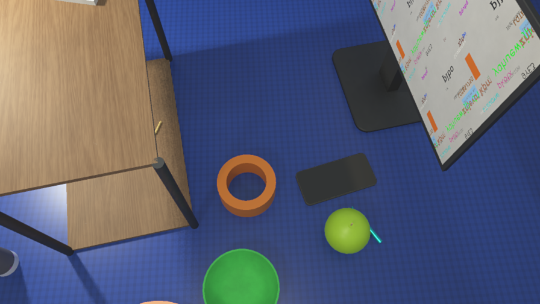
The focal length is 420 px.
Which object lies further away from the lens, the phone at x=335, y=179 or the monitor at x=442, y=69? Use a full sentence.
Comparing the monitor at x=442, y=69 and the phone at x=335, y=179, the more distant object is the phone.
What depth would a depth sensor at the camera report for the point at x=31, y=232? A rough figure will do. Use a full sentence.
In camera coordinates, the point at x=31, y=232 has a depth of 25 inches.
Tell me which of the point at x=161, y=198 and the point at x=475, y=70 is more distant from the lens. Use a full sentence.
From the camera's viewpoint, the farther of the point at x=161, y=198 and the point at x=475, y=70 is the point at x=161, y=198.
What distance separates the point at x=505, y=43 from the camera? A rough figure will do. Use a full sentence.
In this image, the depth of the point at x=505, y=43 is roughly 20 inches.
I'd like the distance from the camera to the point at x=393, y=178. A rough figure will do. Use a full sentence.
The z-distance from the camera to the point at x=393, y=178 is 34 inches.
Is it the case that the point at x=366, y=236 is closer to the camera than the point at x=215, y=75? Answer yes or no.
yes
Between the point at x=31, y=232 and the monitor at x=442, y=69, what's the distance? A rough figure will do. Use a full sentence.
Between the point at x=31, y=232 and the monitor at x=442, y=69, the distance is 27 inches.
